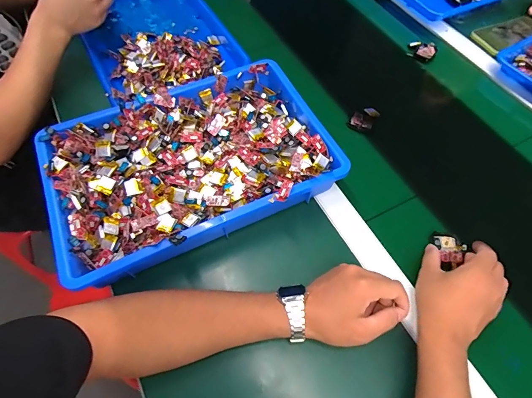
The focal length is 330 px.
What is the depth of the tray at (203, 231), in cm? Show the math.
Edge pixels: (51, 239), (337, 144)
True span: about 42.5 cm
Apparent span = sqrt((337 - 51)^2 + (239 - 144)^2) = 301 px
Distance from the camera = focal length * true span / apparent span = 330 * 42.5 / 301 = 46.6 cm
